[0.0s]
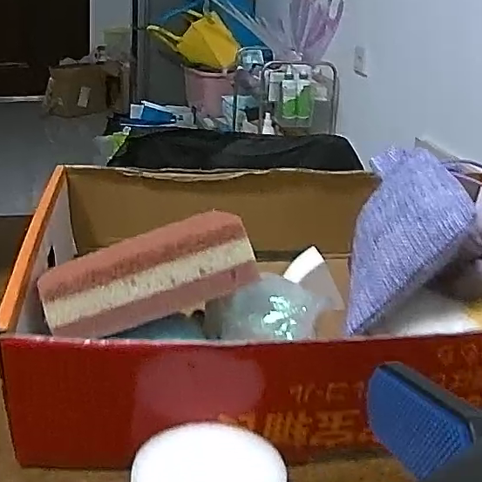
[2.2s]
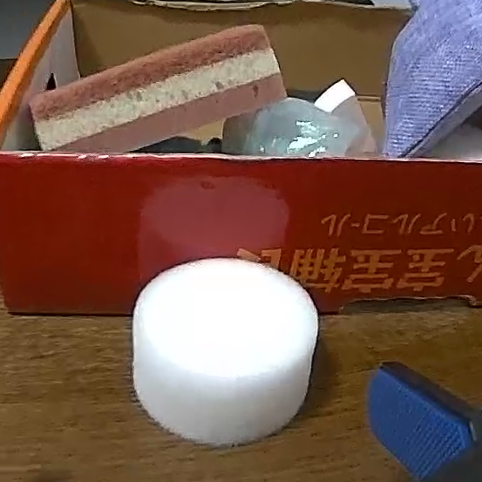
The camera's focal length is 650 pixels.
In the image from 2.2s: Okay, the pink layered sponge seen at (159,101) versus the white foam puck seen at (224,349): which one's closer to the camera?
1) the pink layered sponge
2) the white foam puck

2)

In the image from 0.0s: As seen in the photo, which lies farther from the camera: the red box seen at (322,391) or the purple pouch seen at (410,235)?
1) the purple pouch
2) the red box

1)

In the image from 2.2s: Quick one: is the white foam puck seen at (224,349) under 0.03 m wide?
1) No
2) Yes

1)

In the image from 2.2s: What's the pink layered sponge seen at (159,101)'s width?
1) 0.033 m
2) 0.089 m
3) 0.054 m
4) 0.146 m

1)

